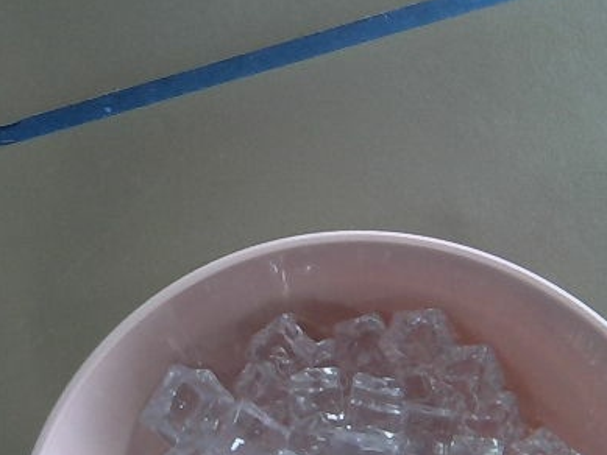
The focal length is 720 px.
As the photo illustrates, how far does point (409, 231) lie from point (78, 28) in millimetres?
176

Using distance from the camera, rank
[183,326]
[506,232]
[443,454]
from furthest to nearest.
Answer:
[506,232], [443,454], [183,326]

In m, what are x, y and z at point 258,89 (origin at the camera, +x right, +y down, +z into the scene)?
(-0.020, -0.061, 0.321)

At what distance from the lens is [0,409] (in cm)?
30.7

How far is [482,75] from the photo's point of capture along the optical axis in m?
0.316

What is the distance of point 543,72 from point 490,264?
0.143 meters

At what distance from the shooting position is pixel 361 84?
1.045 ft

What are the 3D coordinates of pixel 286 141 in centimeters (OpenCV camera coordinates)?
(-0.8, -3.8, 31.7)

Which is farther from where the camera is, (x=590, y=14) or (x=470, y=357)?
(x=590, y=14)

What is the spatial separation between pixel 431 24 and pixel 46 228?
192mm

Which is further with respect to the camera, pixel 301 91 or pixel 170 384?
pixel 301 91

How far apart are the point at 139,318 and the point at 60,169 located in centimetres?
13.9

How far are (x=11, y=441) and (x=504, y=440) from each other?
0.205 m

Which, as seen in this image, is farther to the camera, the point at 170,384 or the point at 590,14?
the point at 590,14

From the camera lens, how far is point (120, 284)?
1.023 ft

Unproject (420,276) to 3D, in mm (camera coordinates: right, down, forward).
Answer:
(36, 16, 229)

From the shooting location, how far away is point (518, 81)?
31.5 centimetres

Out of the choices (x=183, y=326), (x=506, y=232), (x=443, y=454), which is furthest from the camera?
(x=506, y=232)

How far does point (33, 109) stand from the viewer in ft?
1.065

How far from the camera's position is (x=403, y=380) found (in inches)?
10.31

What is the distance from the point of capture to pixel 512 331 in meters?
0.236

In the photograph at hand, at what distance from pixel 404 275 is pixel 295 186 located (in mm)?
97

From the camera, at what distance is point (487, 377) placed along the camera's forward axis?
10.24 inches
